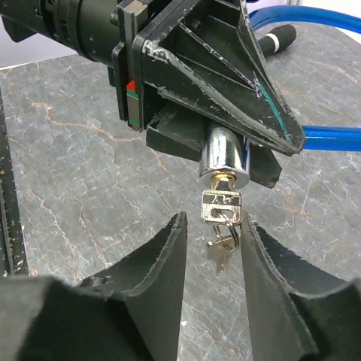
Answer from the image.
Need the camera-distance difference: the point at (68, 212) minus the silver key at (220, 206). Something like 10.2 in.
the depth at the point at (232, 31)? Estimated at 6.7 in.
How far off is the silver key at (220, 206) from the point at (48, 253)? My estimate is 11.2 in.
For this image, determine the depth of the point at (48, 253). Estimated at 14.4 in.
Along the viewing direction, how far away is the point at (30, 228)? Looks like 15.2 in.
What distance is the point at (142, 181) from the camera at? Looks like 16.8 in.
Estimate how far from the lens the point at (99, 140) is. Roughly 18.9 in.
